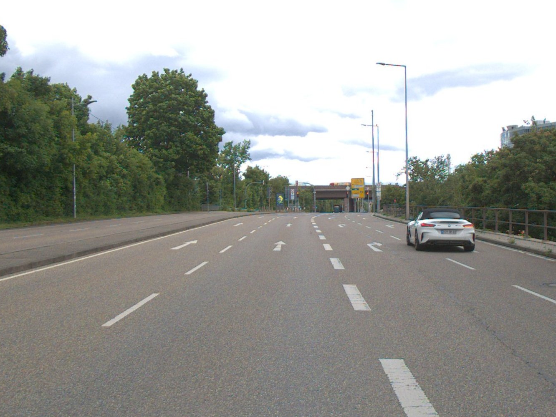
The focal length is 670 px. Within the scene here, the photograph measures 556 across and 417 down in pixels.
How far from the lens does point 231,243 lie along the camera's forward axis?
996 inches

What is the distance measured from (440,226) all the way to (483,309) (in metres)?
10.6

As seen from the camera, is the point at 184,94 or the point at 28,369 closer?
the point at 28,369

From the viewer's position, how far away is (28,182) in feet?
133

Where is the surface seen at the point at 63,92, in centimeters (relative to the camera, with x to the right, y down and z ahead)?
(-1615, -838, 5224)

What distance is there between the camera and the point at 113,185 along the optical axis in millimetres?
58729

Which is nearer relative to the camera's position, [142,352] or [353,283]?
[142,352]

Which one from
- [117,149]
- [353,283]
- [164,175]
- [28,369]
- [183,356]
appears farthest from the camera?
[164,175]

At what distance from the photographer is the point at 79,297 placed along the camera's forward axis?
11.0 meters

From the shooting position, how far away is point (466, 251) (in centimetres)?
2082

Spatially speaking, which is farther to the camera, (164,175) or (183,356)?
(164,175)

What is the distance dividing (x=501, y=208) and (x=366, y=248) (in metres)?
12.3

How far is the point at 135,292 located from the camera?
11692 millimetres

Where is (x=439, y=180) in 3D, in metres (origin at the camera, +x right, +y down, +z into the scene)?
(13.89, -2.31, 57.19)

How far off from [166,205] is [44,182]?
3578 cm

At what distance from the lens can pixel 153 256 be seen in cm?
1920

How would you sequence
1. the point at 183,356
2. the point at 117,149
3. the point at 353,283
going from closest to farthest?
the point at 183,356 → the point at 353,283 → the point at 117,149

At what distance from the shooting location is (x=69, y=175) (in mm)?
46100

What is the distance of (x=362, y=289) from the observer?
1207 cm

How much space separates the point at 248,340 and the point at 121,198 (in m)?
54.6

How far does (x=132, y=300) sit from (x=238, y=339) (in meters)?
3.64

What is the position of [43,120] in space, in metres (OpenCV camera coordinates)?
(-12.60, -4.52, 37.38)

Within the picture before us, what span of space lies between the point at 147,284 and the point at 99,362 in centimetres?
612
